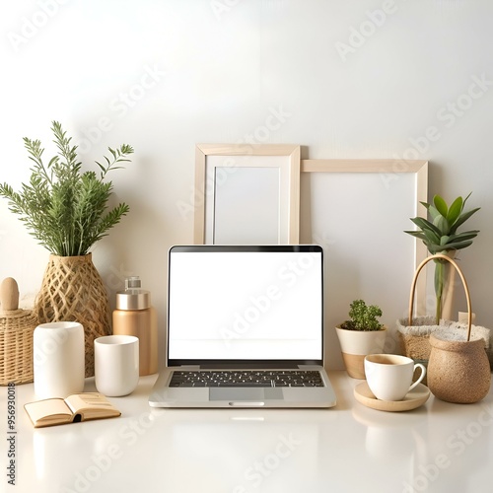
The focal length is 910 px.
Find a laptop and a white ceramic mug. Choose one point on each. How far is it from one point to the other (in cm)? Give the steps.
Laptop: pixel (244, 329), depth ≈ 167.0 cm
White ceramic mug: pixel (58, 359), depth ≈ 155.5 cm
Offset in the image plane ≈ 31.9 cm
Depth offset = 167.0 - 155.5 = 11.5 cm
Total distance = √(offset in the image plane² + depth offset²) = √(31.9² + 11.5²) = 33.9 cm
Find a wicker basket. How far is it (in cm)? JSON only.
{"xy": [429, 325], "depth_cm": 170.1}
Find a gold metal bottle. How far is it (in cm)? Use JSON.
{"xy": [138, 322], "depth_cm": 167.5}
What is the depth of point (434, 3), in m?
1.74
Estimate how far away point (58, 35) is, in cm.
174.4
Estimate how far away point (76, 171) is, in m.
1.73
